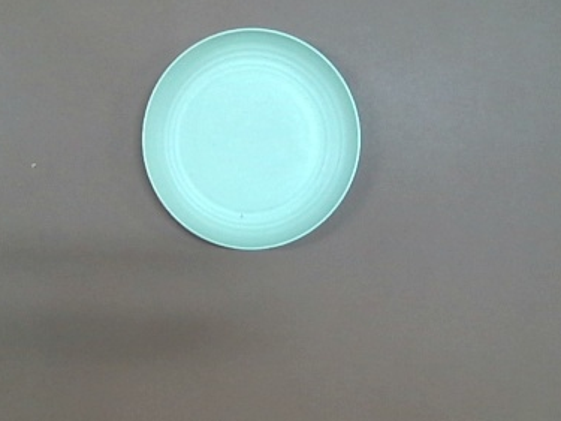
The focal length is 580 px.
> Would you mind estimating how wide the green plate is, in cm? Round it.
23
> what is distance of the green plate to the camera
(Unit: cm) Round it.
61
